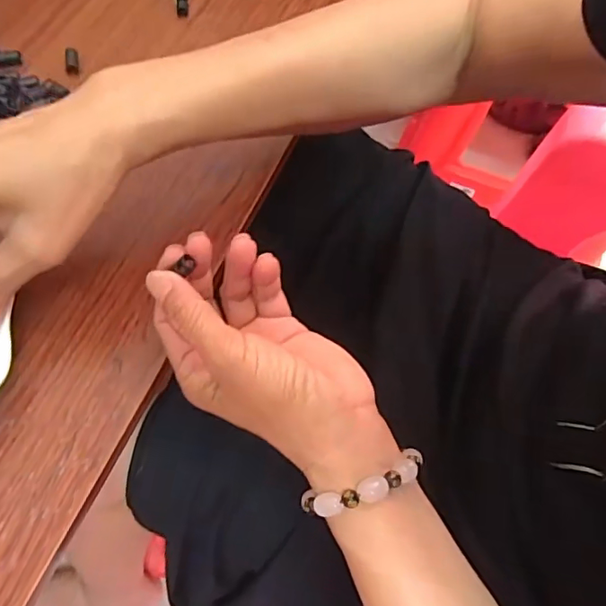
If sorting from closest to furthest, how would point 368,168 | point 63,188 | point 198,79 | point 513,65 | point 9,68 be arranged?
point 63,188, point 198,79, point 513,65, point 9,68, point 368,168

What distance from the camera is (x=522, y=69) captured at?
0.970 ft

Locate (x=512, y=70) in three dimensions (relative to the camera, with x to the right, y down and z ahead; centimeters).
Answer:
(11.3, -12.5, 30.0)

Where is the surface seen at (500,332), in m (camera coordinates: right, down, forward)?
(0.151, 0.023, 0.418)

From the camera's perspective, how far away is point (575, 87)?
294 millimetres

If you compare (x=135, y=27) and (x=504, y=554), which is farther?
(x=135, y=27)

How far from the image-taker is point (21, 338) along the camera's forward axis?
0.955 feet

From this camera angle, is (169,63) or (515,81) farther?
(515,81)

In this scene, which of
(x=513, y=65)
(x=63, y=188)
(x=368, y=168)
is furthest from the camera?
(x=368, y=168)

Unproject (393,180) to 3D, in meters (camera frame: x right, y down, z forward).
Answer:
(0.082, -0.112, 0.498)

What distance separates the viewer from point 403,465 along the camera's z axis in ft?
0.81

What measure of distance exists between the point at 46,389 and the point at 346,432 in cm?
16.7

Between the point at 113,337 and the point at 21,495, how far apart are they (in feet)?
0.31

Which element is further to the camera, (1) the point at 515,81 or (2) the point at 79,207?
(1) the point at 515,81

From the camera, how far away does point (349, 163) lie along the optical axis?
0.49 meters

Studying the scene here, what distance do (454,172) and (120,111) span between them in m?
0.68

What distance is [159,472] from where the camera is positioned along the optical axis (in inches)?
14.08

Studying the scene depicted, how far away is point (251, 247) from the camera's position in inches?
10.23

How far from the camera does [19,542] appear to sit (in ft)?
0.82

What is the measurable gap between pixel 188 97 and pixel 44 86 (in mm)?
170

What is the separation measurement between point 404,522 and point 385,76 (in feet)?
0.76

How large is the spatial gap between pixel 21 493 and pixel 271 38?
0.875 ft

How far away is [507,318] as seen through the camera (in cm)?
43.1
